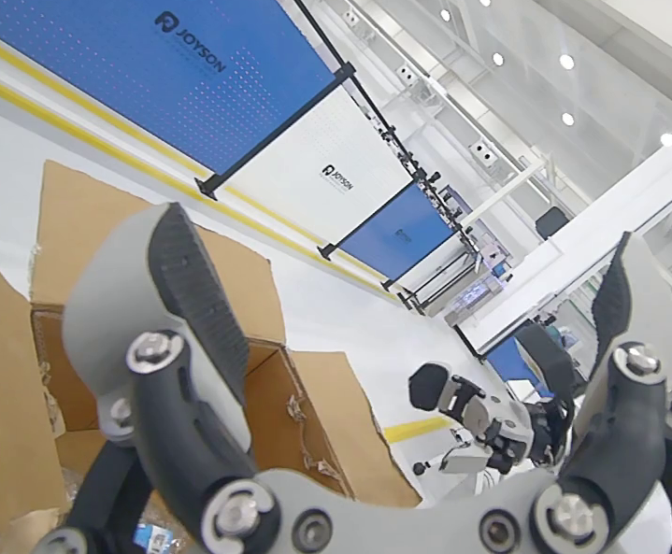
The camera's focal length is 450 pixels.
Question: Please tell me whether the hall ceiling @ column 621, row 11 or pixel column 92, row 92 is farther from the camera.
Answer: The hall ceiling @ column 621, row 11.

Question: Identify the one closer to the camera: pixel column 168, row 77 or pixel column 562, row 282.
Answer: Pixel column 168, row 77.

Question: Determine whether pixel column 547, row 180 is positioned farther from the camera than pixel column 367, row 310.
Answer: Yes.

Question: Under 3 meters from the camera, pixel column 445, row 336?
Answer: No.

Question: Depth reading at pixel column 140, row 124?
Answer: 2.33 meters.

